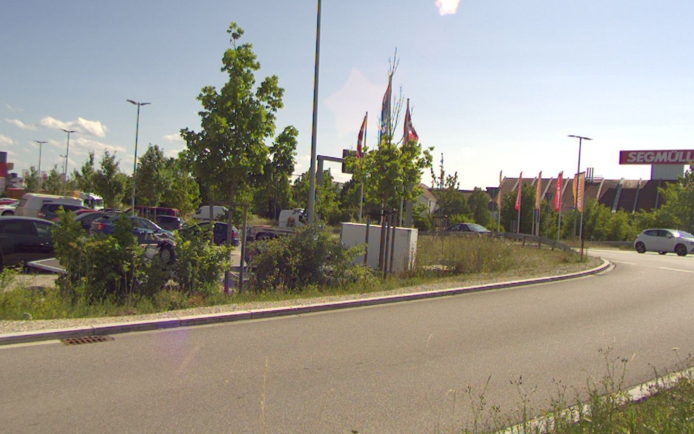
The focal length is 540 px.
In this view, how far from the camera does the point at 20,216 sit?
122ft

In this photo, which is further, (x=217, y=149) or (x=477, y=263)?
(x=477, y=263)

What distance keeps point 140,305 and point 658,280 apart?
1140cm

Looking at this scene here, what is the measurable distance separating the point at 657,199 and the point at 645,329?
60.2 m

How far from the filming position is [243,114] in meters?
11.2

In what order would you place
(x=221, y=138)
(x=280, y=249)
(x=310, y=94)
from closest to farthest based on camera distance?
(x=221, y=138) < (x=280, y=249) < (x=310, y=94)

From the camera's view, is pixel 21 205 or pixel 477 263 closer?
pixel 477 263

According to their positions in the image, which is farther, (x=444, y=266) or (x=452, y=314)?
(x=444, y=266)

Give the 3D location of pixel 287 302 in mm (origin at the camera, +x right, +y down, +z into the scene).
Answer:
(-893, 1209, 7928)

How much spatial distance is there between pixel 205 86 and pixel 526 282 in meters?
7.93

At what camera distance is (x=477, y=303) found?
8931 millimetres

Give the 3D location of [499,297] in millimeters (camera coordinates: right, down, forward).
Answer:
(2599, 1345, 9791)

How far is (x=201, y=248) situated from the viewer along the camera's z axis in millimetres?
9534

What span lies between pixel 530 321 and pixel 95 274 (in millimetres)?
6945

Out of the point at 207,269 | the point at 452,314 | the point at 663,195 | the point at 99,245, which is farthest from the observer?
the point at 663,195

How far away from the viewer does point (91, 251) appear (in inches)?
344

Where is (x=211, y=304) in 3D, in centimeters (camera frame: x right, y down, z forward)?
(-192, 119, 753)

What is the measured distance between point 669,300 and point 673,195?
53.6 m

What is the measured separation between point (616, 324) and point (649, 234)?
2886 centimetres

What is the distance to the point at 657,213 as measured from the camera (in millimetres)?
56813

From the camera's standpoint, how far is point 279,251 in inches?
490

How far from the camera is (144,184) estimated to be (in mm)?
29667

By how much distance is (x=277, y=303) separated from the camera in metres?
7.80
